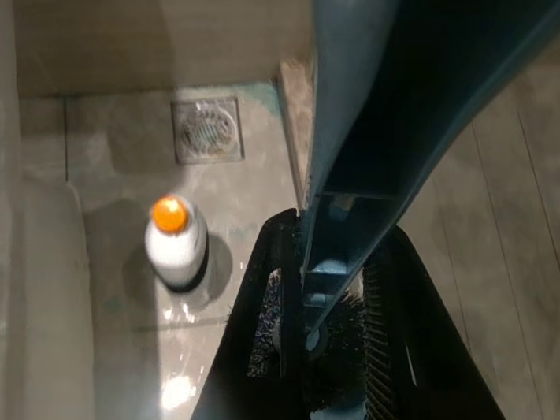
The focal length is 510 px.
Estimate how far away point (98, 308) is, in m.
0.666
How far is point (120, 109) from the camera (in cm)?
72.7
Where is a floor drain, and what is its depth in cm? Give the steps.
Pixel: (205, 129)
Opposite edges: (174, 133), (240, 126)
Size in pixels = √((240 − 174)² + (133 − 126)²) = 66 px
True size ≈ 9.6 cm
Depth = focal length × true size / size in pixels = 510 × 9.6 / 66 = 74.2 cm
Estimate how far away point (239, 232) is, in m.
0.710
